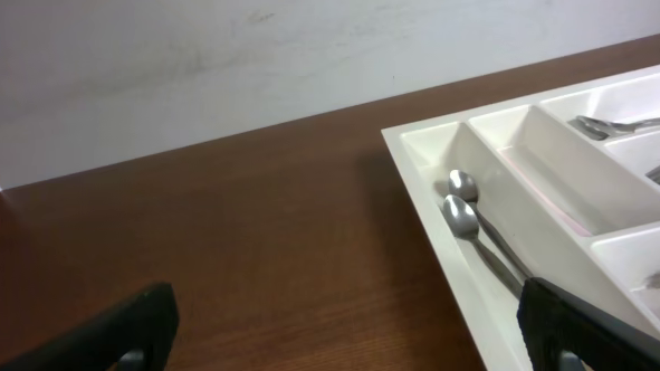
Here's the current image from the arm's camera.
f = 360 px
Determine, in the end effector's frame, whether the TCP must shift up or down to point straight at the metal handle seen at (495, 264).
Down

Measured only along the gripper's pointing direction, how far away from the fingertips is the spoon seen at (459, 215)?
Roughly 202 millimetres

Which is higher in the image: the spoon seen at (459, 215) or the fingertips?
The spoon seen at (459, 215)

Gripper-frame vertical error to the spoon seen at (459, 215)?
Down 105 millimetres

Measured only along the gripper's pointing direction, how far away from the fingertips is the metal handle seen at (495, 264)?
Roughly 161 millimetres

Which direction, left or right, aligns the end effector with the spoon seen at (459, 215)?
Right

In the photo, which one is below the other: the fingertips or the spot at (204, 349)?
The spot at (204, 349)

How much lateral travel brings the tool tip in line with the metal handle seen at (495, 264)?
Right 119 millimetres

